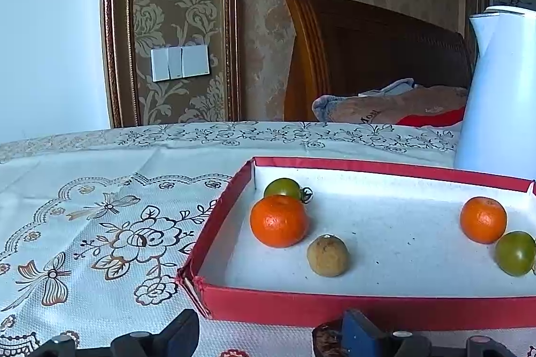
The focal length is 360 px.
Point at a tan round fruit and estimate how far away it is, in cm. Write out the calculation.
Location: (327, 255)
Edges: (321, 235), (335, 276)
Apparent span = sqrt((335 - 321)**2 + (276 - 235)**2) = 43 px
Physical span ~ 2.9 cm
Distance = focal length * physical span / apparent span = 360 * 2.9 / 43 = 24.3 cm
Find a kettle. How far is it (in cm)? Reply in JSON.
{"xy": [514, 103], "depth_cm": 32.5}
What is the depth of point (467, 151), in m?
0.397
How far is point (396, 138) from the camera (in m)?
0.553
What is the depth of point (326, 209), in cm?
32.7
